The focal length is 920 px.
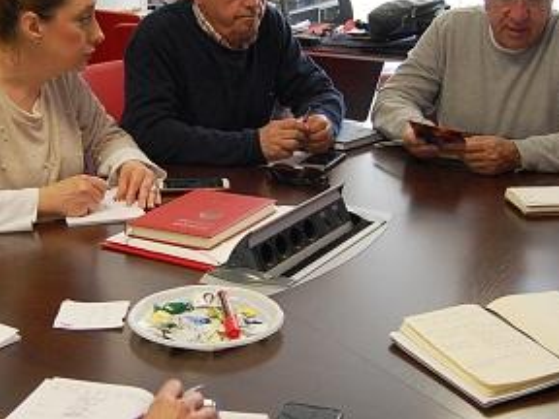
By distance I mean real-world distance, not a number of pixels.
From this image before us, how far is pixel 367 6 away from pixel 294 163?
378 cm

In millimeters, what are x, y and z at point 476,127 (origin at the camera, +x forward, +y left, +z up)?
(2666, -569, 239)

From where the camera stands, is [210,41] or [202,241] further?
[210,41]

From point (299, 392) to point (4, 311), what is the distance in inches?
20.6

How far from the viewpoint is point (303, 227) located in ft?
5.80

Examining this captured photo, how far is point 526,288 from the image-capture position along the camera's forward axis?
63.6 inches

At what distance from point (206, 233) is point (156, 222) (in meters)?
0.11

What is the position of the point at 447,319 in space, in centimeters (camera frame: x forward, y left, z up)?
(142, -26, -17)

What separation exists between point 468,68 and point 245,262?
1298 mm

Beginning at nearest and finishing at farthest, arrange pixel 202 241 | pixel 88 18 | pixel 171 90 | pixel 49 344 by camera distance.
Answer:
pixel 49 344 → pixel 202 241 → pixel 88 18 → pixel 171 90

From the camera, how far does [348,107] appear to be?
3.39 metres

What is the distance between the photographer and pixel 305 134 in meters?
2.39

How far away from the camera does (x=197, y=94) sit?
103 inches

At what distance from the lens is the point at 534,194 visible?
6.77 feet

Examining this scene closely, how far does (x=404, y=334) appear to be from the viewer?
138cm

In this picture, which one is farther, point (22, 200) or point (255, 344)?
point (22, 200)

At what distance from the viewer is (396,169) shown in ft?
7.72

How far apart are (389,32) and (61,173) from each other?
192 centimetres

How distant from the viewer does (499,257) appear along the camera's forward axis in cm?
176

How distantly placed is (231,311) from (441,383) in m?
0.35

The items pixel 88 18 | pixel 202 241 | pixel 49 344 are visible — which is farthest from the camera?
pixel 88 18

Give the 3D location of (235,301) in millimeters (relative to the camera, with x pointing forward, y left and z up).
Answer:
(1488, 71, -149)

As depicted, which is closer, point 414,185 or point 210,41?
point 414,185
